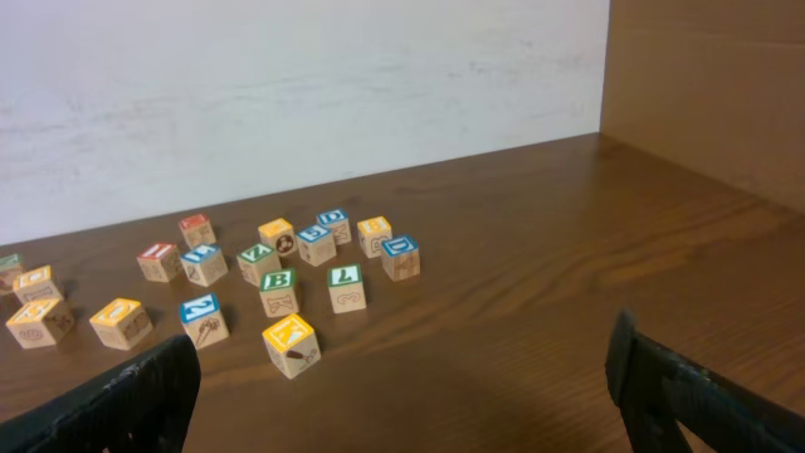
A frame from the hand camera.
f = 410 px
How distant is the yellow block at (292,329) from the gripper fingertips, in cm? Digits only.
23.4
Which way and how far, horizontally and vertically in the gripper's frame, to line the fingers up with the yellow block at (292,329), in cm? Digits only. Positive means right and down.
(-8.2, 13.0)
